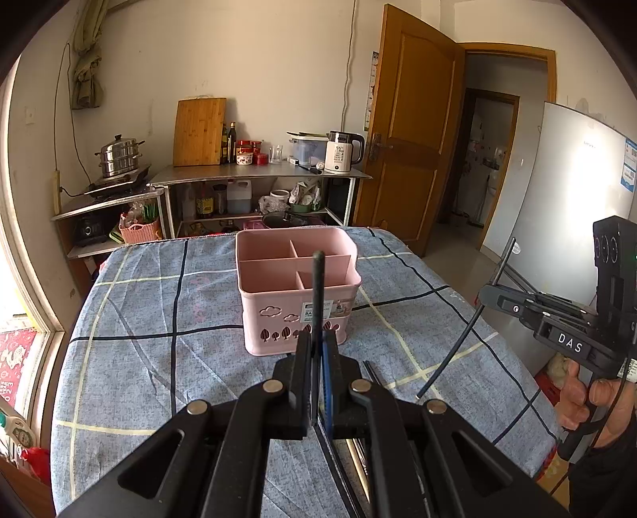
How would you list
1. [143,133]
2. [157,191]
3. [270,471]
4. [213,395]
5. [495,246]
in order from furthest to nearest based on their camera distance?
[495,246] → [143,133] → [157,191] → [213,395] → [270,471]

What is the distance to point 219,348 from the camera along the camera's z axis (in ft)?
1.014

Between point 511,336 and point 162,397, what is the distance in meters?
1.302

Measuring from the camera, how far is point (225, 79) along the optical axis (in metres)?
1.061

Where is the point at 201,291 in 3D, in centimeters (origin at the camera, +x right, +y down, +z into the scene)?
(-19.6, 3.0, 39.1)

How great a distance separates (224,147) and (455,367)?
1.540 metres

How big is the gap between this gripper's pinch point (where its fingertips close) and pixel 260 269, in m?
0.177

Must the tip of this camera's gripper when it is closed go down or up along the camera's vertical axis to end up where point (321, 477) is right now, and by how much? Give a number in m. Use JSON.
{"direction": "down", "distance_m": 0.172}

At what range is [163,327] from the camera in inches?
12.46

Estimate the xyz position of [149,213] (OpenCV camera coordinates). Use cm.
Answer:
(-83.7, -30.5, 100.5)

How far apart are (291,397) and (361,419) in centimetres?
2.5

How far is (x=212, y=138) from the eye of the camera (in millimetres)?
1201

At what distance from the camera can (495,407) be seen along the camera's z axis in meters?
0.246

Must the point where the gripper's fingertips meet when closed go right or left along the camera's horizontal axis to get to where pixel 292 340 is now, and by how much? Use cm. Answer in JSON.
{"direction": "left", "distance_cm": 2.9}

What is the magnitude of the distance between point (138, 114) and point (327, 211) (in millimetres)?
1454

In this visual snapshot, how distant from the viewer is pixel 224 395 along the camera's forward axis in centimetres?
25.1

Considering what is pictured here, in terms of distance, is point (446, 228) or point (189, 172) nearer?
point (189, 172)

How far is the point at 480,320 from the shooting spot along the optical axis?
1.308 ft

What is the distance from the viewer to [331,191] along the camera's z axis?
5.349 ft

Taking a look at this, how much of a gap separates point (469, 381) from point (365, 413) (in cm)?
33.3

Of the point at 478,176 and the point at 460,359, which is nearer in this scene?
the point at 460,359

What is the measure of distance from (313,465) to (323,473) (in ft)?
0.045

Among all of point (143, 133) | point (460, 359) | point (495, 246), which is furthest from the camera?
point (495, 246)

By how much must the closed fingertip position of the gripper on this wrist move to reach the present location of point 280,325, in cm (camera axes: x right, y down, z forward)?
(-4.2, 2.8, 16.4)

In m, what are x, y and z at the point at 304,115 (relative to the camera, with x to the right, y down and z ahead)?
(-0.067, -1.041, 1.370)

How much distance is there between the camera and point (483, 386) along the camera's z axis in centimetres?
28.0

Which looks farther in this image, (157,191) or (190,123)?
(190,123)
